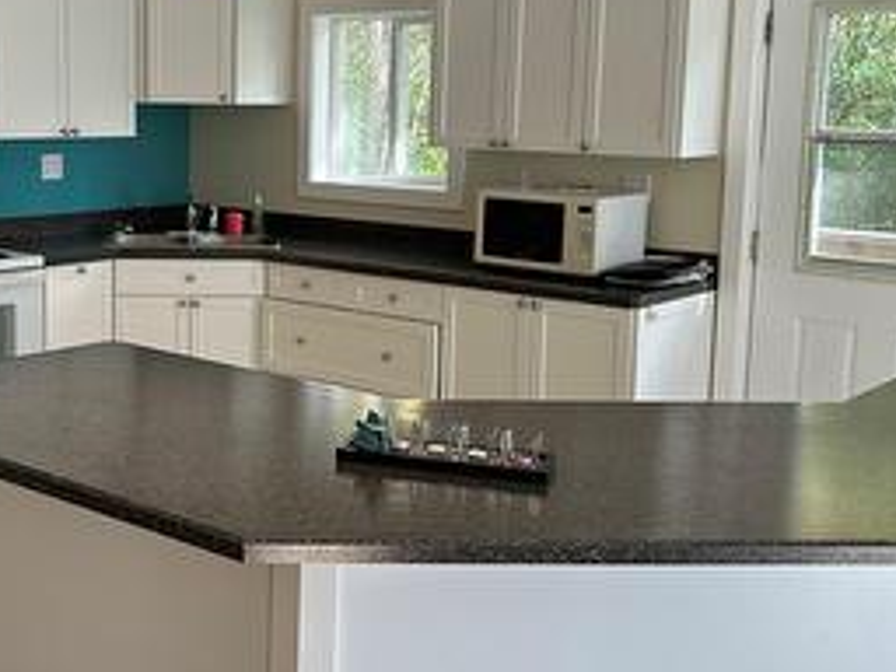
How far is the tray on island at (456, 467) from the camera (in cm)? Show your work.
Edge pixels: (335, 462), (551, 474)
Real size ≈ 34.0 cm
Size in pixels = √((551 - 335)² + (474 - 462)²) = 216 px
Focal length ≈ 1290 px
Distance from the camera = focal length · real size / size in pixels = 1290 · 34.0 / 216 = 203.1 cm
